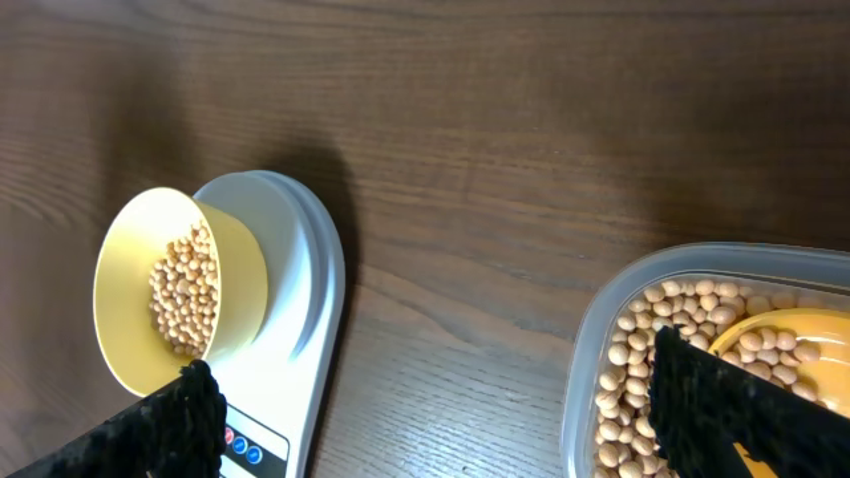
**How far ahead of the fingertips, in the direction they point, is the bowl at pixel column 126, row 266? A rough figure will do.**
17 cm

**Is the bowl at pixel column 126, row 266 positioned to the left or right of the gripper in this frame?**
Left

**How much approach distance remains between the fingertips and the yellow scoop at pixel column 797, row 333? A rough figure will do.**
4 cm

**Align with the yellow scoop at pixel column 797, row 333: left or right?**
Right

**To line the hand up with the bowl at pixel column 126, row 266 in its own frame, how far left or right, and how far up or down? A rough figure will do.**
Left by 19 cm / down by 6 cm

